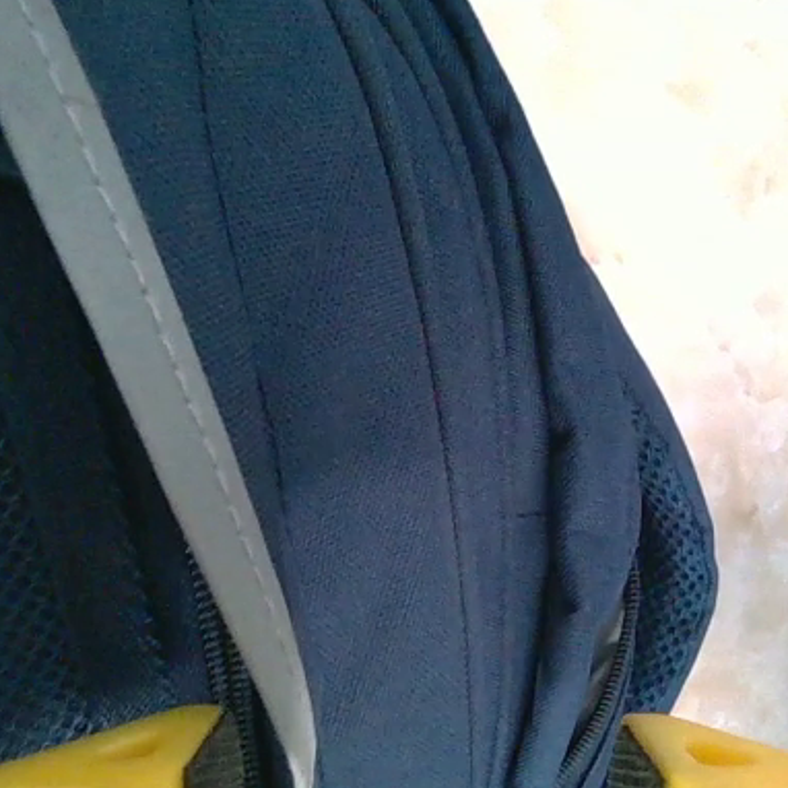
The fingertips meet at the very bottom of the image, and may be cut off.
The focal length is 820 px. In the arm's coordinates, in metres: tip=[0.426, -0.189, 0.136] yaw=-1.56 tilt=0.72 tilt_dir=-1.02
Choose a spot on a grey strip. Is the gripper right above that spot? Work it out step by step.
Grey strip: pixel (9, 25)
Spot straight below the gripper: (118, 556)
Offset right in the image ~ -0.038 m
Offset up in the image ~ 0.074 m
Image right, in the arm's axes = (cos(yaw), sin(yaw)) = (cos(-1.56), sin(-1.56)) = (0.011, -1.000)
Image up, in the arm's axes = (-sin(yaw), cos(yaw)) = (1.000, 0.011)
Move = offset right * image right + offset up * image up = -0.038 * (0.011, -1.000) + 0.074 * (1.000, 0.011) = (0.074, 0.039) m
Target = tip + move = (0.426, -0.189) + (0.074, 0.039) = (0.500, -0.150) m
Distance to move = sqrt(0.074**2 + 0.039**2) = 0.084 m
Lined up (within 0.02 m)? 0.084 >= 0.02, so no
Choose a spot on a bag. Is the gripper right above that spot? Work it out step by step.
Bag: pixel (353, 380)
Spot straight below the gripper: (118, 556)
Offset right in the image ~ 0.009 m
Offset up in the image ~ 0.042 m
Image right, in the arm's axes = (cos(yaw), sin(yaw)) = (cos(-1.56), sin(-1.56)) = (0.011, -1.000)
Image up, in the arm's axes = (-sin(yaw), cos(yaw)) = (1.000, 0.011)
Move = offset right * image right + offset up * image up = 0.009 * (0.011, -1.000) + 0.042 * (1.000, 0.011) = (0.042, -0.009) m
Target = tip + move = (0.426, -0.189) + (0.042, -0.009) = (0.468, -0.198) m
Distance to move = sqrt(0.042**2 + (-0.009)**2) = 0.043 m
Lined up (within 0.02 m)? 0.043 >= 0.02, so no
